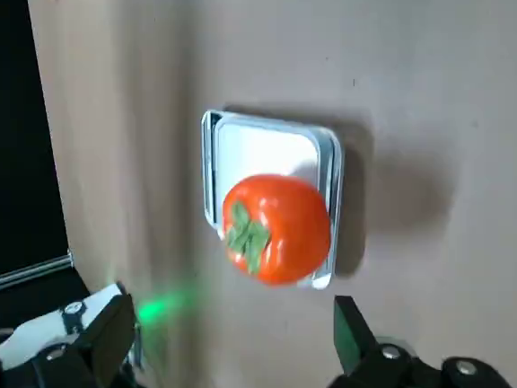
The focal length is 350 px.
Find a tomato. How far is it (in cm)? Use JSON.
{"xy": [275, 214], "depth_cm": 22.9}
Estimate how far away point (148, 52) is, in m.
0.53
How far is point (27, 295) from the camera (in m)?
1.30
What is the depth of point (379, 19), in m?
0.25
